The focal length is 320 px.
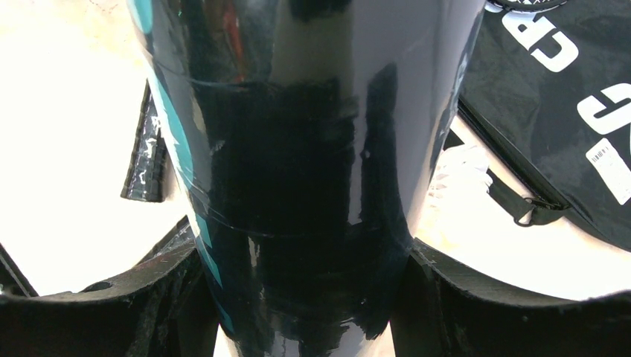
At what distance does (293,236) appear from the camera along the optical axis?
0.231ft

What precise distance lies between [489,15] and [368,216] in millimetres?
315

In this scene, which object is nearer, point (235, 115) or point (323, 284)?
point (235, 115)

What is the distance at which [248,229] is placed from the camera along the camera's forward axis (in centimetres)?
7.0

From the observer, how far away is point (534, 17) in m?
0.31

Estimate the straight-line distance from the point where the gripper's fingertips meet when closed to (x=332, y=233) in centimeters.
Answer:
7.9

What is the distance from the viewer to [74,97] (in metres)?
0.26

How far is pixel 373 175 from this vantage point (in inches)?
2.61

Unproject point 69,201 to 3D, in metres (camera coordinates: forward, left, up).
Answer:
(0.252, 0.195, -0.017)

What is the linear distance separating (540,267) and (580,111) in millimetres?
159

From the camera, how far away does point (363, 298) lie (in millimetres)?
91

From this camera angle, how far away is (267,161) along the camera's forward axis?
6.0 centimetres

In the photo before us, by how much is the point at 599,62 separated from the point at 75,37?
1.587 feet

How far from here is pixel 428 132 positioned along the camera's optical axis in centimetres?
6.9

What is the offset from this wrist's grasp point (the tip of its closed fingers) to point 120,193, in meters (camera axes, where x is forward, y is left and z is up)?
(0.092, 0.143, 0.011)

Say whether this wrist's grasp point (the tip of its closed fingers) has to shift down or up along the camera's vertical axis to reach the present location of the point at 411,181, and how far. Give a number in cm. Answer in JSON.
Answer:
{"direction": "up", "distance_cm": 2.0}

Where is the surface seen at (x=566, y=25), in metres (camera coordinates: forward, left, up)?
(0.317, -0.250, 0.155)

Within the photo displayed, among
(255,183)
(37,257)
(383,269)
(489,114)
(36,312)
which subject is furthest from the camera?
(489,114)

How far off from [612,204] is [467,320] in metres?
0.35

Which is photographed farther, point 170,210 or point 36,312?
point 170,210

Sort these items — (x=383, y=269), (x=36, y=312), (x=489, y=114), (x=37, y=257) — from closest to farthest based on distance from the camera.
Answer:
(x=36, y=312)
(x=383, y=269)
(x=37, y=257)
(x=489, y=114)

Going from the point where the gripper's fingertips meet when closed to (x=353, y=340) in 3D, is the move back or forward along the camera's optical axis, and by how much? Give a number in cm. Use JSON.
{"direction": "back", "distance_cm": 4.6}

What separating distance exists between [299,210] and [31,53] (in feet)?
1.01

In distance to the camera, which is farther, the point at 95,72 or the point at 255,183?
the point at 95,72

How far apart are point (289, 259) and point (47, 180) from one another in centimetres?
27.0

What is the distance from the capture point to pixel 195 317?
0.10m

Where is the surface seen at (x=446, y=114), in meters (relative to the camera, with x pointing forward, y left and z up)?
(0.070, -0.029, 0.014)
